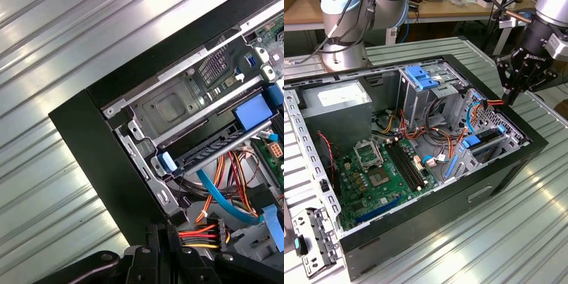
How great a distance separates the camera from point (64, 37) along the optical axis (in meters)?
0.36

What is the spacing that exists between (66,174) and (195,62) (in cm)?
26.0

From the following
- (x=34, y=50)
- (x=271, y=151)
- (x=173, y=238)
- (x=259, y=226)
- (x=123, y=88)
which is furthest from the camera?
(x=34, y=50)

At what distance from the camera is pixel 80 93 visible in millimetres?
180

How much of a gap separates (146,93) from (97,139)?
0.174ft

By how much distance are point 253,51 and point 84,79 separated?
244 mm

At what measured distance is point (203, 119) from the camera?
0.664 feet

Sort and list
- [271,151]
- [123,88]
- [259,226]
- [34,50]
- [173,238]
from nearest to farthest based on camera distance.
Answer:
[173,238]
[123,88]
[259,226]
[271,151]
[34,50]

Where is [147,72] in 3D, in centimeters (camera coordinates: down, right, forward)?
(-5.3, 0.4, 18.0)

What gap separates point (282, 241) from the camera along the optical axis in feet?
0.48

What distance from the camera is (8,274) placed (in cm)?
35.7

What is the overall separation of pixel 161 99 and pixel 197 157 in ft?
0.54

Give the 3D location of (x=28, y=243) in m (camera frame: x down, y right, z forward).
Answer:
(0.156, -0.174, 0.358)

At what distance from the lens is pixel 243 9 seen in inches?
7.02

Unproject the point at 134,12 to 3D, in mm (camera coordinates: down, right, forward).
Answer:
(-196, -11, 355)

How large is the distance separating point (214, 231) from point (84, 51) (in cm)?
30.8

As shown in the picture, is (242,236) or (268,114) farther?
(242,236)

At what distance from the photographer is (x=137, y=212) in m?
0.18

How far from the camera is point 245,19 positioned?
0.592ft

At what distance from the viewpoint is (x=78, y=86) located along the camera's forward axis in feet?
1.18

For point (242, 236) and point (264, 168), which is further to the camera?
point (264, 168)

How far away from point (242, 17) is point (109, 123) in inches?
5.19

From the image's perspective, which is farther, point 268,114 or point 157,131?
point 157,131
